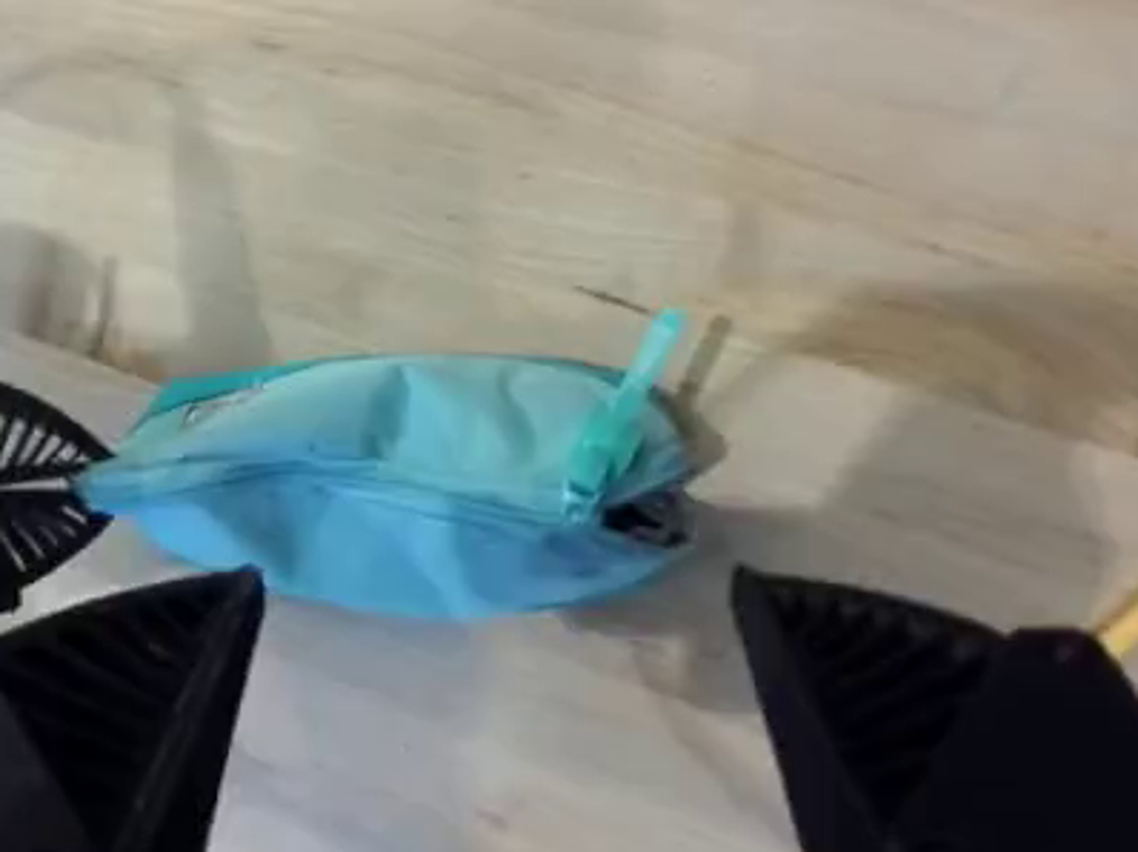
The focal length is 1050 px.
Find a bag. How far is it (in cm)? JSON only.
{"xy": [433, 487], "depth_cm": 33.7}
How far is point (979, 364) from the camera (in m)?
0.36
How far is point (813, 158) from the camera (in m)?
0.37
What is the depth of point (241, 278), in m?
0.44
